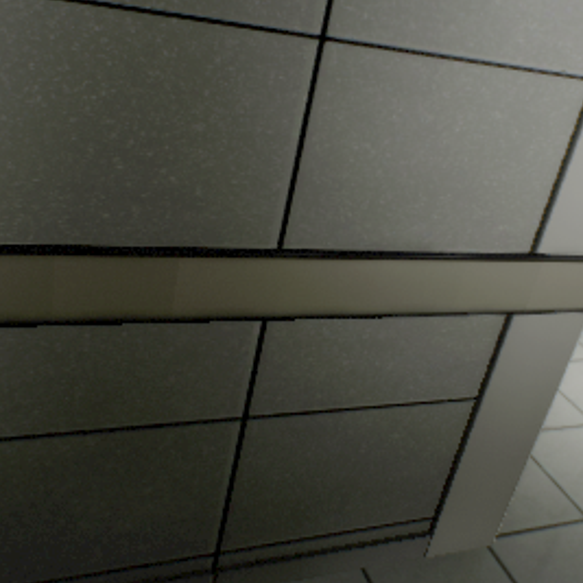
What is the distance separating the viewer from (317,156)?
5.04 ft

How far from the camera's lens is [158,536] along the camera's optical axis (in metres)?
1.95

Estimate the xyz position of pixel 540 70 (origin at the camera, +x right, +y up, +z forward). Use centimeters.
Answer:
(59, 53, 163)

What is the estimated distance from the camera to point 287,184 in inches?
60.8

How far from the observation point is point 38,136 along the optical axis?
1311 millimetres

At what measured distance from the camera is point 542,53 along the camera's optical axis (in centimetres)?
160

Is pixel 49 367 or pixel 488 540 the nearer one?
pixel 49 367

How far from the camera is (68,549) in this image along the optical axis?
186 cm

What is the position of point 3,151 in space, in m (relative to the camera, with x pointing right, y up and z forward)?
(-0.54, 0.27, 1.30)

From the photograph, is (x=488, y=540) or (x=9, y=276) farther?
(x=488, y=540)

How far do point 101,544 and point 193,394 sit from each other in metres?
0.51

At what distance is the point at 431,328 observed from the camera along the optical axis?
192 centimetres

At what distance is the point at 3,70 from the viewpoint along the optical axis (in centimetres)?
123

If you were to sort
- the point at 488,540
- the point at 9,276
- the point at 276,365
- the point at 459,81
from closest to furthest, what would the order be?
1. the point at 9,276
2. the point at 459,81
3. the point at 276,365
4. the point at 488,540

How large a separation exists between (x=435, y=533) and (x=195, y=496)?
897mm

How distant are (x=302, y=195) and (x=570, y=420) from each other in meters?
2.33

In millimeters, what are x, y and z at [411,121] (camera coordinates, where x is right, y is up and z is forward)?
(276, 393, 1574)

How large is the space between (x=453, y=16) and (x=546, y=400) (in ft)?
4.22

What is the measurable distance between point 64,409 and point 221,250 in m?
0.53

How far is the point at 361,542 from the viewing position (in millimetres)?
2286

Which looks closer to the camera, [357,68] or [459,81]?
[357,68]

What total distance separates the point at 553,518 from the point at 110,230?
6.91ft

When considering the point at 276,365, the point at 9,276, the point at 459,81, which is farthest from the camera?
the point at 276,365
